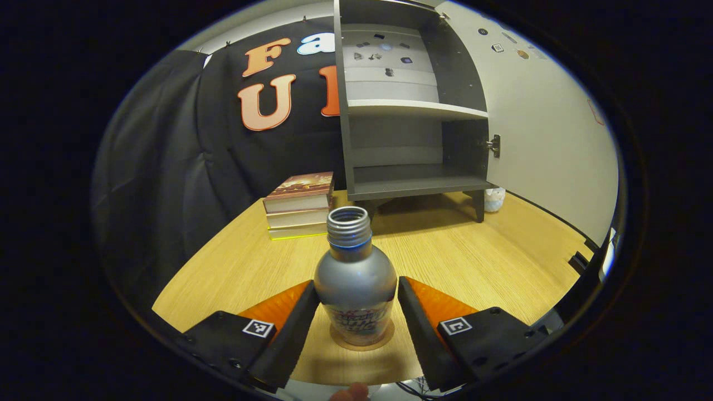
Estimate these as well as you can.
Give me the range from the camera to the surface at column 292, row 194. about 416mm
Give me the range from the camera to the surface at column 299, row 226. about 439mm
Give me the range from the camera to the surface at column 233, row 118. about 662mm
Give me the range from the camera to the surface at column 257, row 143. about 726mm
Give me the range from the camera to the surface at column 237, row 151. about 729mm
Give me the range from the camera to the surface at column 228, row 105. about 623mm
